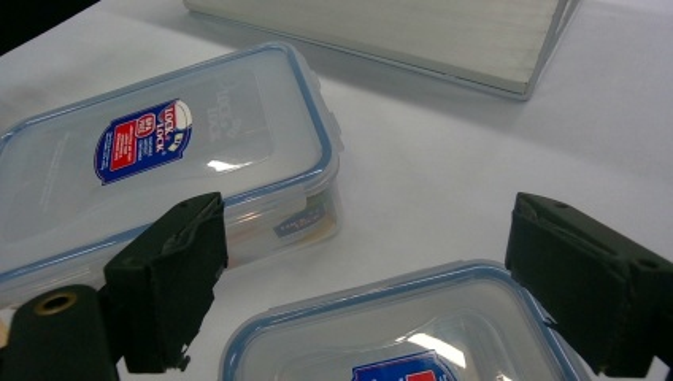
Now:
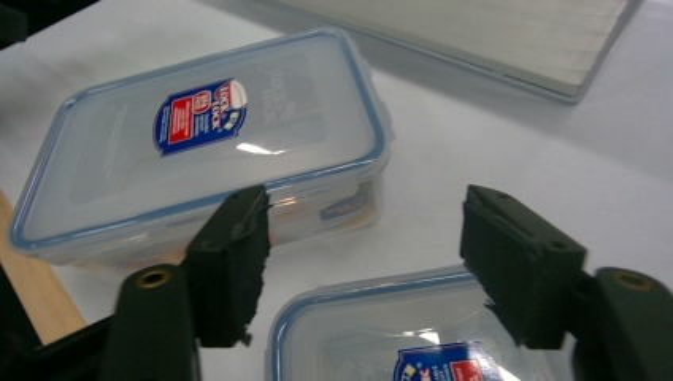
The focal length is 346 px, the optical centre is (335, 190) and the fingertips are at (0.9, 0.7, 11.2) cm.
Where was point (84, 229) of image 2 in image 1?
[20, 268]
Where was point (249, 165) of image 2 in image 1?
[195, 186]
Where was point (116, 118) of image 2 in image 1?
[56, 148]
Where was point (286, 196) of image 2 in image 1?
[234, 214]
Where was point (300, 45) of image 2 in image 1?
[247, 61]
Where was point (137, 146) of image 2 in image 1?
[77, 176]
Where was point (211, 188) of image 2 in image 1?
[157, 212]
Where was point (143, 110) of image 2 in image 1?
[85, 138]
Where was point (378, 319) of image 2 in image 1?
[334, 337]
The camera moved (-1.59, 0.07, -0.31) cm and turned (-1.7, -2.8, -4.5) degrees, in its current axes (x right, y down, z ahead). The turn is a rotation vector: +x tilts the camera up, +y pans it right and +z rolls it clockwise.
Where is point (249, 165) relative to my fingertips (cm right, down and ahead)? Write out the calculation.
Match in image 1: (195, 186)
Lens distortion: small
Without the rotation = (195, 186) rotated by (1.7, 2.8, 4.5) degrees = (215, 166)
Disparity in x = 215 - 249 = -34 px
Pixels from centre = 215 - 335 = -120 px
Depth = (focal length * move right - pixels from centre * move ahead) / disparity = (346 * (-1.59) - (-120) * (-0.31)) / (-34) = (-550.14 - 37.2) / (-34) = -587.34 / (-34) = 17.3 cm
Right of the camera = (x - centre x) * depth / focal length = (249 - 335) * 17.3 / 346 = -4.3 cm
Down from the camera = (y - centre y) * depth / focal length = (165 - 190) * 17.3 / 346 = -1.2 cm
From the fingertips = (right, down, depth) - fingertips = (-4.3, -1.2, 17.3) - (0.9, 0.7, 11.2) = (-5.2, -1.9, 6.1) cm
Between the fingers? no
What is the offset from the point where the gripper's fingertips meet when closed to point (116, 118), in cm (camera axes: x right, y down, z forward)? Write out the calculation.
Match in image 1: (56, 148)
Lens distortion: small
Without the rotation = (56, 148) rotated by (1.7, 2.8, 4.5) degrees = (86, 119)
Disparity in x = 86 - 116 = -30 px
Pixels from centre = 86 - 335 = -249 px
Depth = (focal length * move right - pixels from centre * move ahead) / disparity = (346 * (-1.59) - (-249) * (-0.31)) / (-30) = (-550.14 - 77.19) / (-30) = -627.33 / (-30) = 20.9 cm
Right of the camera ~ -13.4 cm
Down from the camera ~ -4.4 cm
From the fingertips = (right, down, depth) - fingertips = (-13.4, -4.4, 20.9) - (0.9, 0.7, 11.2) = (-14.3, -5.1, 9.7) cm
Between the fingers? no
